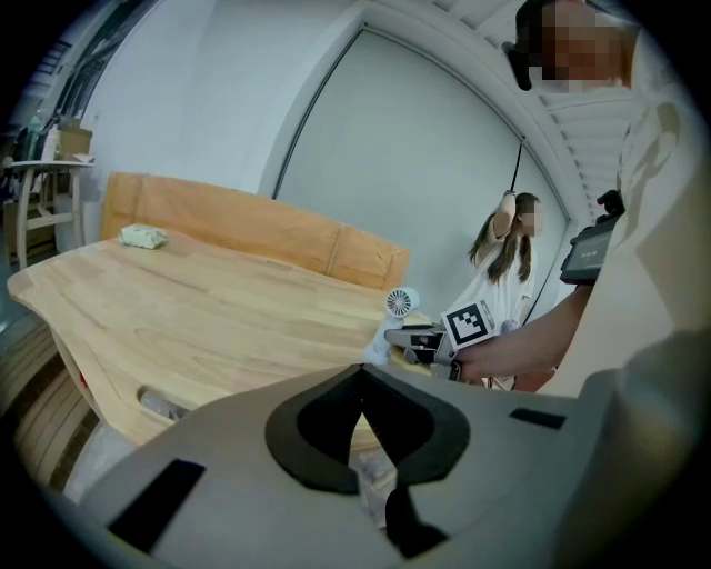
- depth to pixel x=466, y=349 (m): 0.238
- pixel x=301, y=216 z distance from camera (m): 0.742
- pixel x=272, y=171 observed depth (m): 0.771
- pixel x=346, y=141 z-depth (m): 0.871
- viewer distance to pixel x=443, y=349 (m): 0.260
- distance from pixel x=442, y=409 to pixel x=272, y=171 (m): 1.096
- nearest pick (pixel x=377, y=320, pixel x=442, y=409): pixel x=442, y=409
